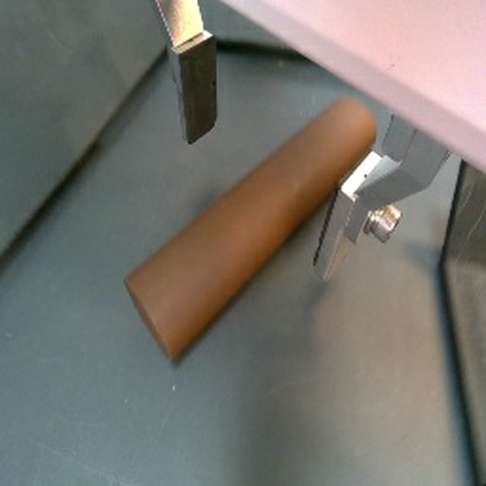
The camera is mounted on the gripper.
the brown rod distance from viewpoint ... 11.6 centimeters
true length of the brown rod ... 14.8 centimeters
